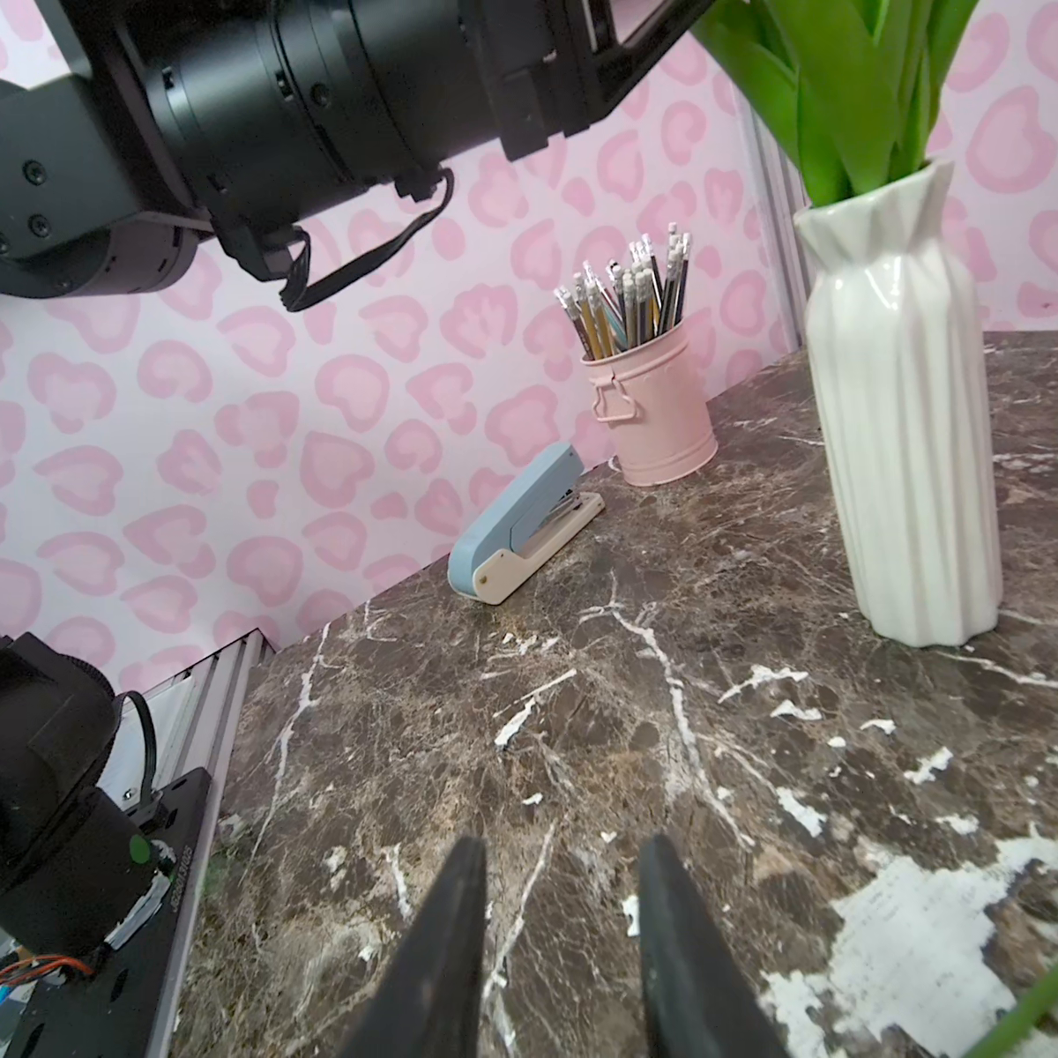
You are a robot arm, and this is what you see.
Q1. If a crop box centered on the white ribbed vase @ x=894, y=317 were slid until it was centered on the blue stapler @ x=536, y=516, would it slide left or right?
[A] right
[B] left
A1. [B]

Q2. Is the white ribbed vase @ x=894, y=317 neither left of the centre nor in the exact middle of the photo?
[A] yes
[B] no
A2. [A]

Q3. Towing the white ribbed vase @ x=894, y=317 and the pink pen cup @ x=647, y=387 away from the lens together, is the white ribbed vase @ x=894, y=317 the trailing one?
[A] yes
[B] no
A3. [A]

